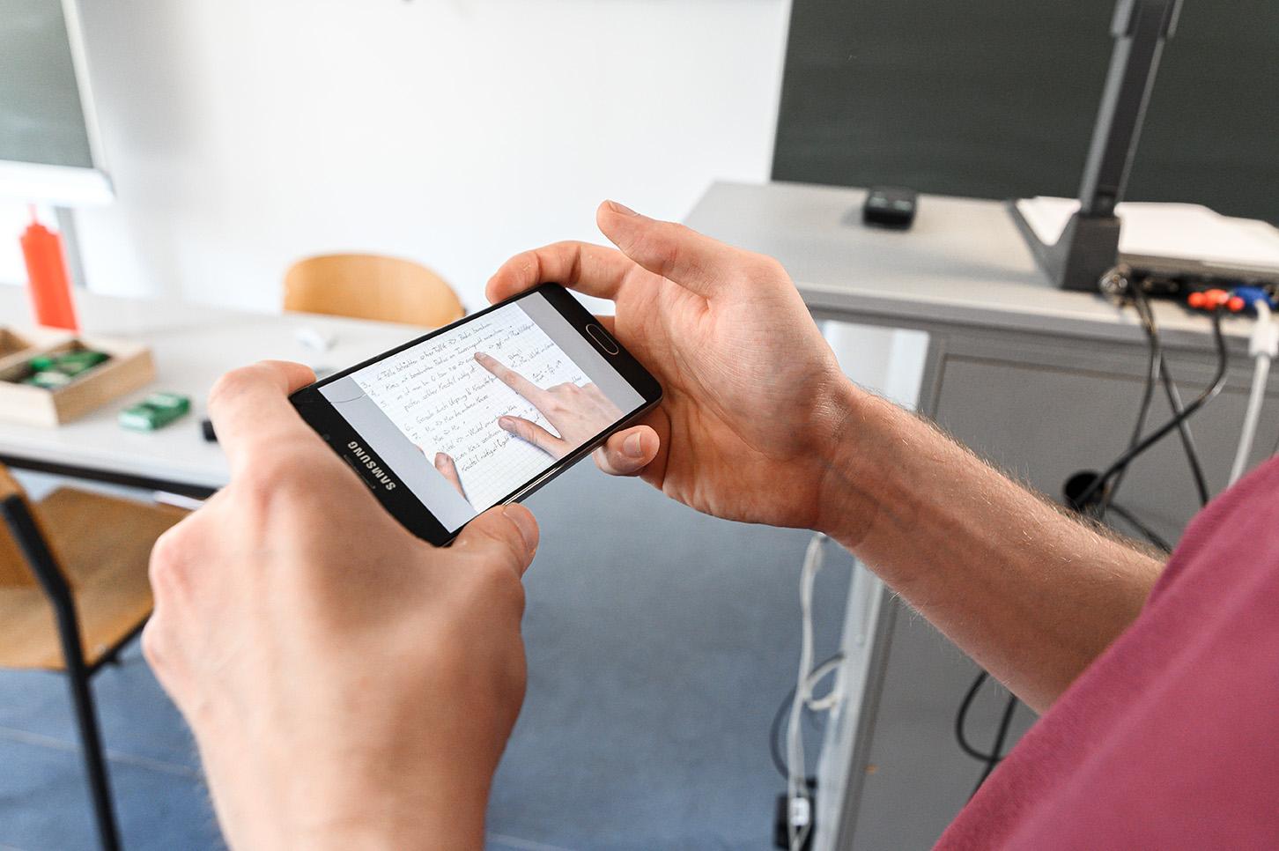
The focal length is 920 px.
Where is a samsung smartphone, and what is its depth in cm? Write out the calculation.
Pixel: (463, 404)
Endpoints: (338, 453), (627, 353)
Size in the image = sqrt((627 - 338)^2 + (453 - 353)^2) = 306 px
Physical size ≈ 13.5 cm
Distance from the camera = focal length * physical size / size in the image = 920 * 13.5 / 306 = 40.6 cm
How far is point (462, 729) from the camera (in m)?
0.245
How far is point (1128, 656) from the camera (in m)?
0.240
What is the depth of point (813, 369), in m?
0.444
